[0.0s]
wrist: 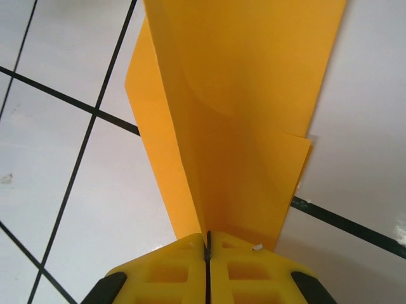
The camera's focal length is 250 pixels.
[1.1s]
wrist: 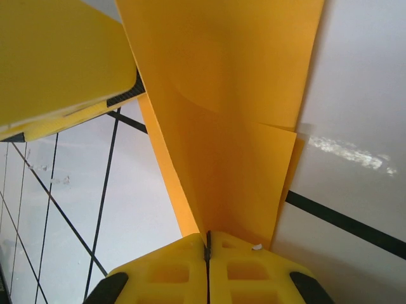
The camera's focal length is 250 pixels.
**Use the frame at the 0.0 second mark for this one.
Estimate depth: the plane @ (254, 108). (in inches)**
3.8

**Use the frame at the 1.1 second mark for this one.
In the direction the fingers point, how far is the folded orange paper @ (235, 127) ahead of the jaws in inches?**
0.6

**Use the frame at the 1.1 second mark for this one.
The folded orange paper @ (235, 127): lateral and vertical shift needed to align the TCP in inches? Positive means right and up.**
0.4, 1.6

